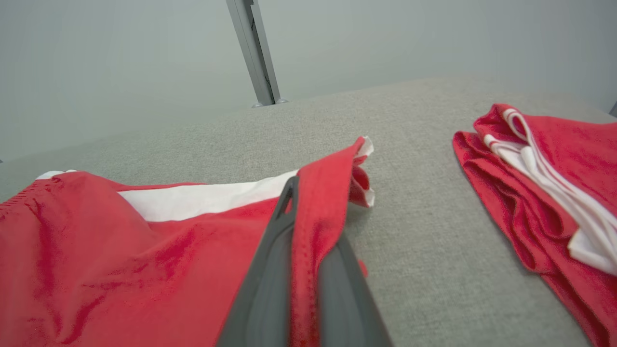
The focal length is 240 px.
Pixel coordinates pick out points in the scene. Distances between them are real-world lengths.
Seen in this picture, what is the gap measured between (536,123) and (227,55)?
596mm

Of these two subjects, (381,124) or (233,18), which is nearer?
(381,124)

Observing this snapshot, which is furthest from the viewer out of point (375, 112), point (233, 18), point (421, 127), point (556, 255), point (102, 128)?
point (102, 128)

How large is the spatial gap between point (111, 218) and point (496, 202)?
0.871ft

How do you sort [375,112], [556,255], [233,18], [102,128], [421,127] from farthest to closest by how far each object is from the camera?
1. [102,128]
2. [233,18]
3. [375,112]
4. [421,127]
5. [556,255]

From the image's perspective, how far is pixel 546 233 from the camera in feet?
0.422

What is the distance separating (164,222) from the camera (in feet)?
0.584

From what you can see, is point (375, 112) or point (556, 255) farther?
point (375, 112)

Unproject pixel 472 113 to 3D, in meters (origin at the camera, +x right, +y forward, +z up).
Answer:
(0.179, 0.252, 0.062)

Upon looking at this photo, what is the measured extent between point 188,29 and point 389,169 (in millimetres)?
575

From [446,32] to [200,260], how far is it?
2.220 feet

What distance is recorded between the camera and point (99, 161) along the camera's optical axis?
30.5cm

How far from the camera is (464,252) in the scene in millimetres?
141

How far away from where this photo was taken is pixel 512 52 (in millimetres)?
568

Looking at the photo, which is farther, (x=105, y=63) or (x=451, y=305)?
(x=105, y=63)

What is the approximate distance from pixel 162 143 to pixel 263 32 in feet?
1.255

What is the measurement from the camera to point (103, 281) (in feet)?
0.436

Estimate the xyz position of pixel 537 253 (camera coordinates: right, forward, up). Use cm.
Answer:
(12.6, 12.3, -4.5)

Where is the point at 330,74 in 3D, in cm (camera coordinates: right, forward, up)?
(5.9, 60.8, 24.8)

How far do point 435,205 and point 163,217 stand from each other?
205 millimetres

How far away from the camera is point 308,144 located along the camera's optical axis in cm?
24.7

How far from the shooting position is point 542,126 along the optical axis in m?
0.175

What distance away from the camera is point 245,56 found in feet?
1.890
